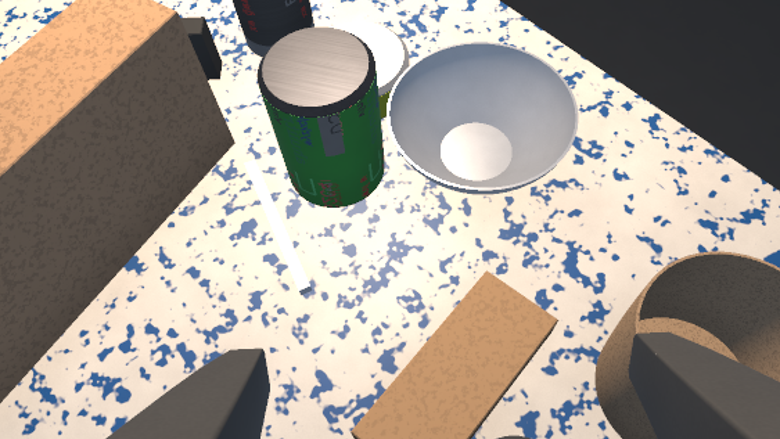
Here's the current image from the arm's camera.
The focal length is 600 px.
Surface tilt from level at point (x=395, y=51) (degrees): 1
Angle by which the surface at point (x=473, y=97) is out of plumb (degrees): 47
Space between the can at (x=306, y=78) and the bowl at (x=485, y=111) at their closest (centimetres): 0.4
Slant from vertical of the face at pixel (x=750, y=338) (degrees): 3
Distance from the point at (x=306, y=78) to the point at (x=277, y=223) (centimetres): 11.6
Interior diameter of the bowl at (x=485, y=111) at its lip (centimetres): 13.1
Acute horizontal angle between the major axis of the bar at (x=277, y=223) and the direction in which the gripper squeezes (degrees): 67
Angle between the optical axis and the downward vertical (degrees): 31
